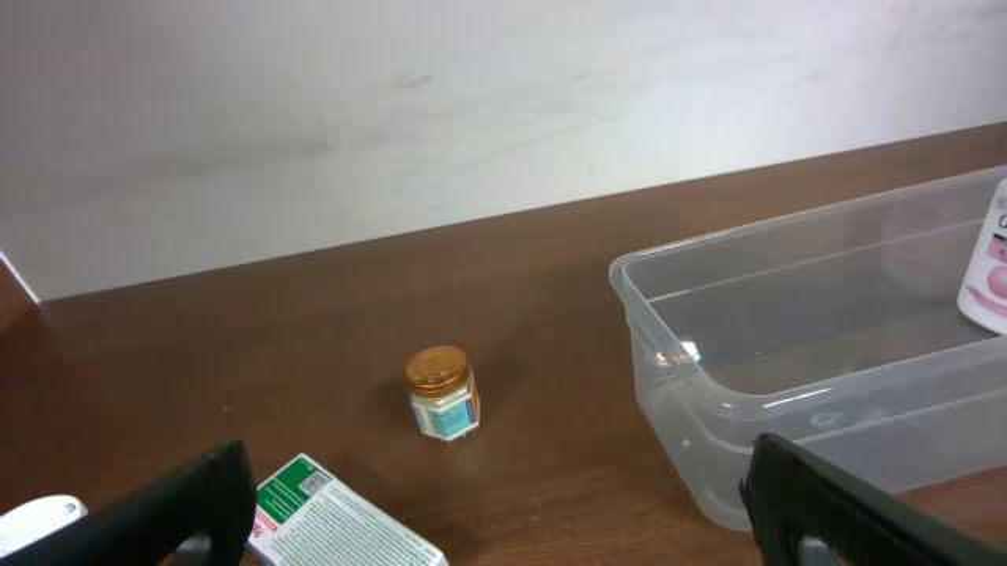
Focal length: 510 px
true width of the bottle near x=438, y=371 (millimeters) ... 40
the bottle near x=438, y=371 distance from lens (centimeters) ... 31.6
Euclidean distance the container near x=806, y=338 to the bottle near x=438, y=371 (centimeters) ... 25.6
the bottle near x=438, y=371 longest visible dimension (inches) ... 2.4
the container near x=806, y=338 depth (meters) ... 0.357
